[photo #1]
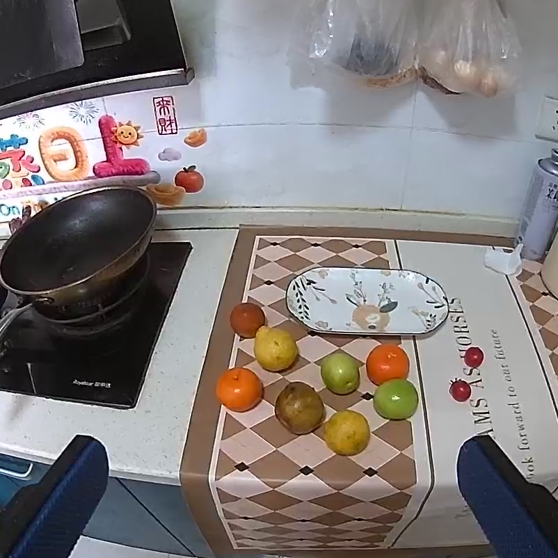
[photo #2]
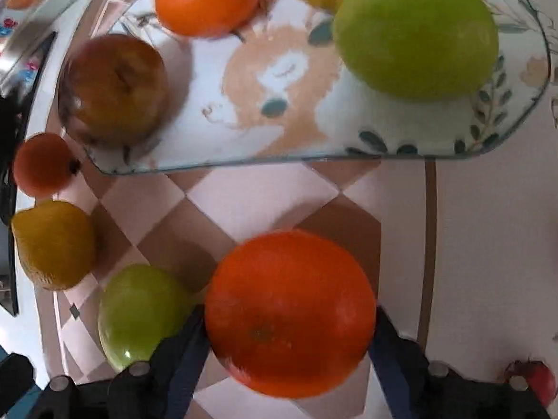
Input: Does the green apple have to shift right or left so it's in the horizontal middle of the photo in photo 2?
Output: right
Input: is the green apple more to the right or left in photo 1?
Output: right
